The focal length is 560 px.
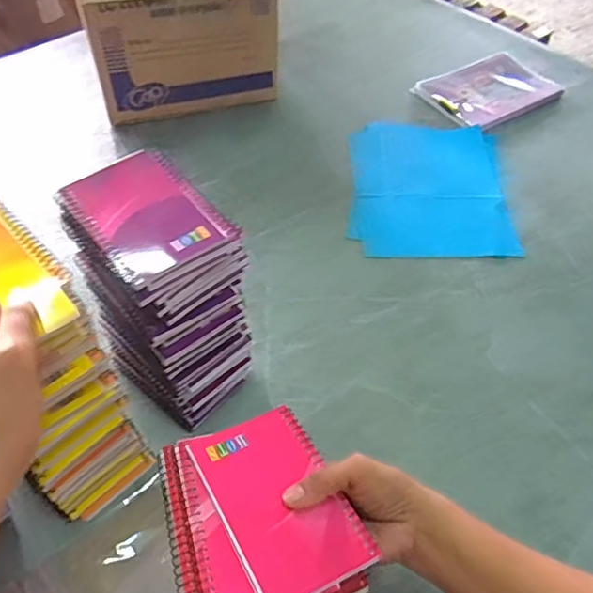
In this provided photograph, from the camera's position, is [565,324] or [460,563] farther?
[565,324]

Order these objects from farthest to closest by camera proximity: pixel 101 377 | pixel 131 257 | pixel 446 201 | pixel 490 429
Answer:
pixel 446 201, pixel 490 429, pixel 101 377, pixel 131 257

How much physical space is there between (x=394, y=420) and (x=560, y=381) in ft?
0.673

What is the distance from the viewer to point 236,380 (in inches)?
23.68

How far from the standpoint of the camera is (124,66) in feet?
2.794

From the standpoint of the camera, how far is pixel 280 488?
384mm

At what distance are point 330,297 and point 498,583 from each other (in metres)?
0.390

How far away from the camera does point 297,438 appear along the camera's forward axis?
0.420 m

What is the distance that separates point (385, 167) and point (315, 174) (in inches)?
4.44

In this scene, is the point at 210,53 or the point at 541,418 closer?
the point at 541,418

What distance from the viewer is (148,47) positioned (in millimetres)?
842

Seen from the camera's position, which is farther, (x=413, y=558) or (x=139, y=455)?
(x=139, y=455)

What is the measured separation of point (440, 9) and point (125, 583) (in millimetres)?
1220

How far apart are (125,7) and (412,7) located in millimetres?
737

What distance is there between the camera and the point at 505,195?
2.737 feet

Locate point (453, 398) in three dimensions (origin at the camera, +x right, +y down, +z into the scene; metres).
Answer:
(0.177, 0.116, 0.634)

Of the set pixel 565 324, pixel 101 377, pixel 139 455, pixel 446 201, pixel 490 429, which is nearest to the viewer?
pixel 101 377

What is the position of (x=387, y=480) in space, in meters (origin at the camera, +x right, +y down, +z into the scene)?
(0.062, 0.126, 0.382)

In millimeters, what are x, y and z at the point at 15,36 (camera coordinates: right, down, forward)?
(-1112, -1030, 2247)

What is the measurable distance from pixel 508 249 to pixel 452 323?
0.549ft

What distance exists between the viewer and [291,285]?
27.80 inches

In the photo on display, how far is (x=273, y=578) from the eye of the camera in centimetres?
33.7

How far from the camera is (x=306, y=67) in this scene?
3.580 ft
